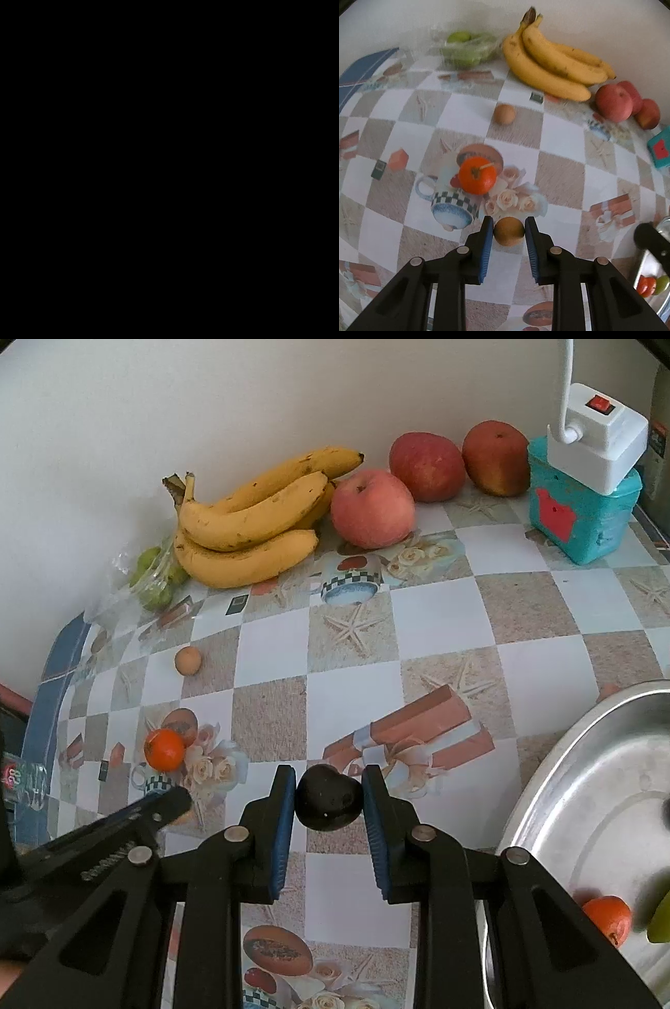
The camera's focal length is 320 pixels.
What distance separates the point at [408, 531] from the steel tray near [583, 751] (cm)? Round it. Write numbers in words. Twenty-one centimetres
Is the point at [298, 794] in front of the point at [553, 726], as seen from the camera? Write 1 for yes and 0 for no. 1
Let me check the distance from the point at [349, 659] to the point at [553, 726]. [cm] Round it. Write numbers in words. Fourteen centimetres
which one closer to camera, the steel tray near [583, 751] or the point at [316, 496]? The steel tray near [583, 751]
i need the depth for the point at [212, 560]
[cm] Round it. Write numbers in words. Twenty-nine centimetres
